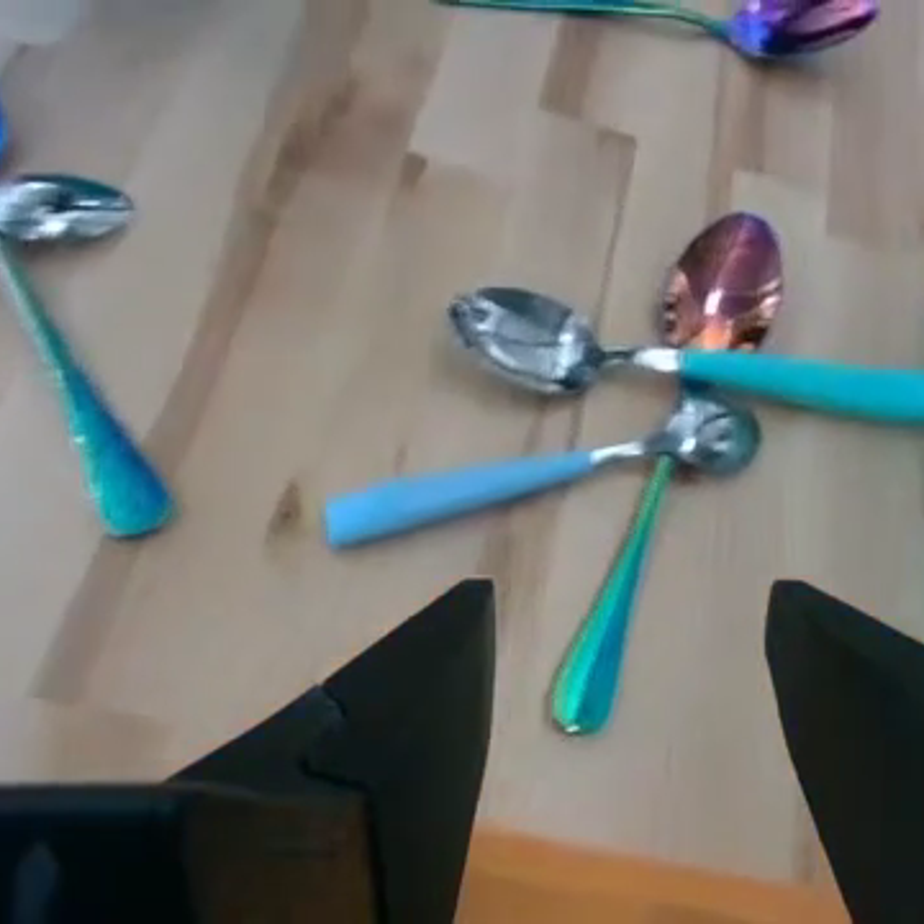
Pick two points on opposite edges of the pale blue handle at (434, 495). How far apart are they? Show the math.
Physical span ≈ 8.8 cm
Edges: (323, 526), (590, 452)
Apparent span = √((590 − 323)² + (526 − 452)²) = 277 px
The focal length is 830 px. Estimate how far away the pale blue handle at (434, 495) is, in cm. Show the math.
Depth = focal length × physical span ÷ apparent span = 830 × 8.8 ÷ 277 = 26.4 cm
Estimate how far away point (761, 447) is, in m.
0.302
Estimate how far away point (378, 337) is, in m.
0.287
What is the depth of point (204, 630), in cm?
23.7
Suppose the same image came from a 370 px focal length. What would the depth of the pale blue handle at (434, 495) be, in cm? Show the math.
Depth = focal length × physical span ÷ apparent span = 370 × 8.8 ÷ 277 = 11.8 cm
